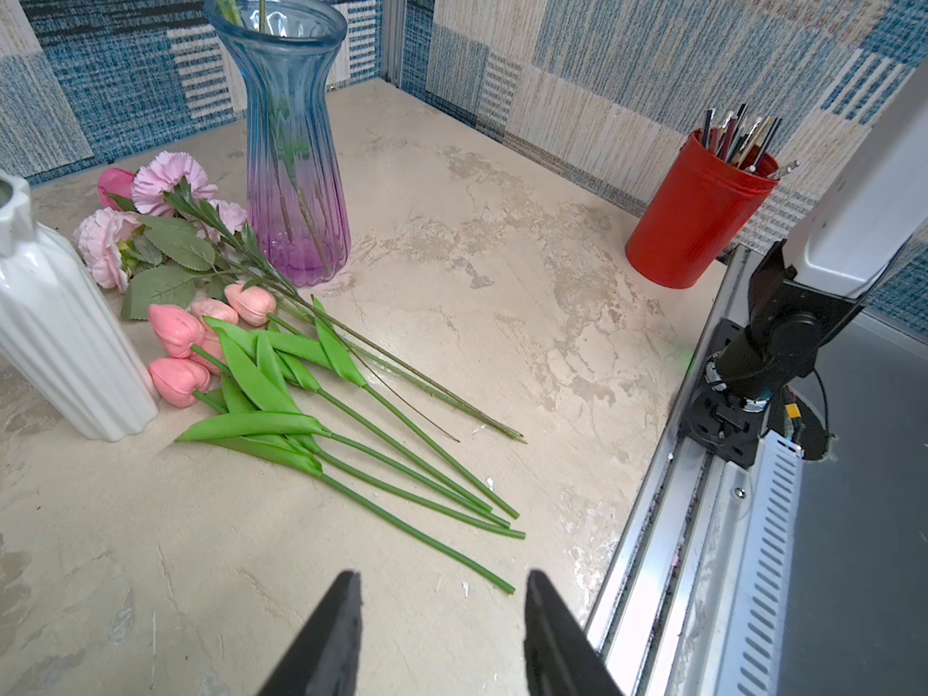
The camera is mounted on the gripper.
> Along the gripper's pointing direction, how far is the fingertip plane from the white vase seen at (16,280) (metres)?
0.144 metres from the fingertips.
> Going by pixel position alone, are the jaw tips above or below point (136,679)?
In the image, the jaw tips are above point (136,679).
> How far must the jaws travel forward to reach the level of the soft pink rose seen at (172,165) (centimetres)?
Something like 35.5 centimetres.
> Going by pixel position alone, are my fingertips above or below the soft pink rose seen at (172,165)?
In the picture, the fingertips are below the soft pink rose seen at (172,165).
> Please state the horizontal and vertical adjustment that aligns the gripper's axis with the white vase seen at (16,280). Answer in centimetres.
You'd move 22.1 centimetres left and 2.5 centimetres up.
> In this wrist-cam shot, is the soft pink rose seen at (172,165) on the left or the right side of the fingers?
Left, that's it.
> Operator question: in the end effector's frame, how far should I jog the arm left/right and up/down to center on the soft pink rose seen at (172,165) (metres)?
Move 0.253 metres left and 0.064 metres up.
